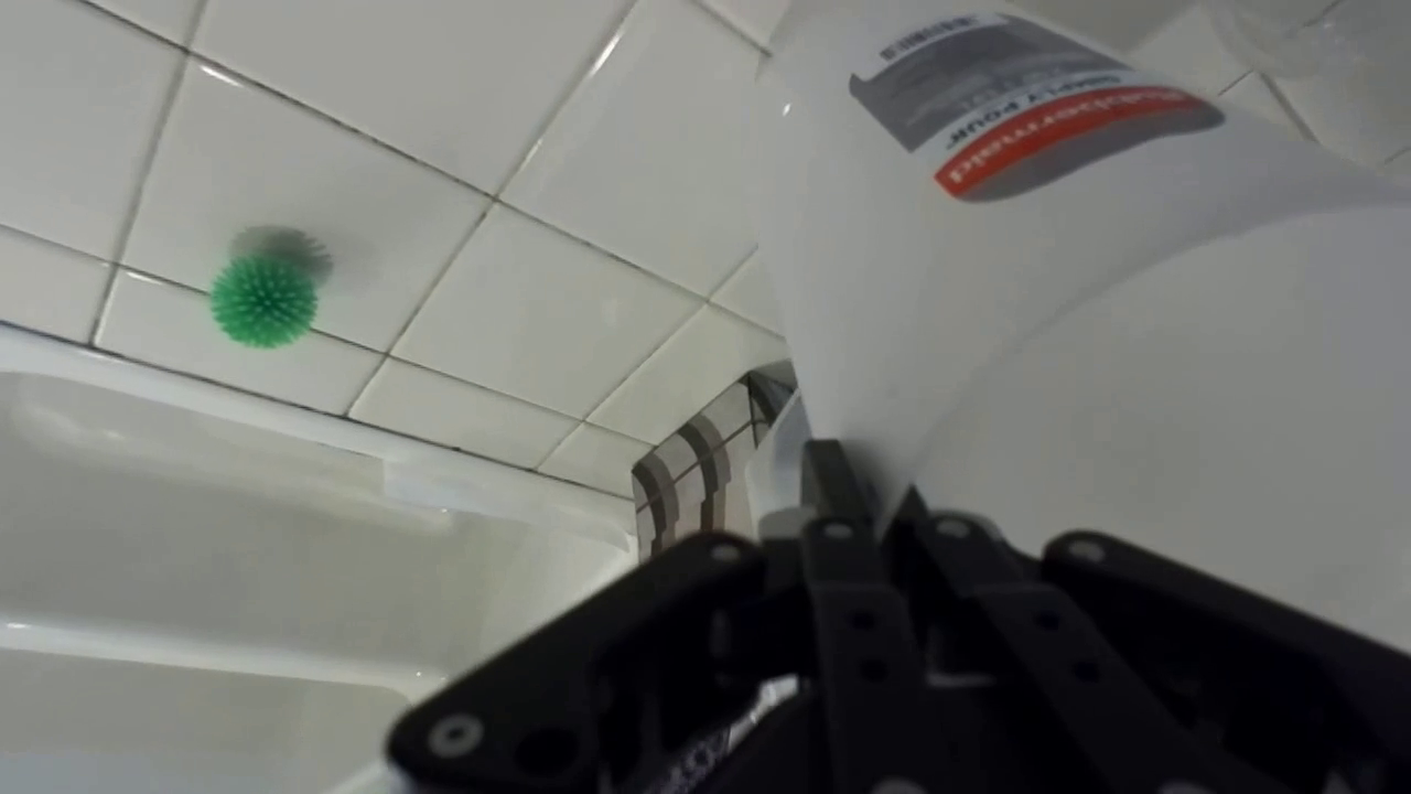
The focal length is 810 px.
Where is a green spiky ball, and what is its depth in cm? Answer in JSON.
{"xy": [264, 300], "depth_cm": 31.7}
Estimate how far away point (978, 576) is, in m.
0.11
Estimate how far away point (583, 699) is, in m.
0.09
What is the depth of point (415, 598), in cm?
76.5
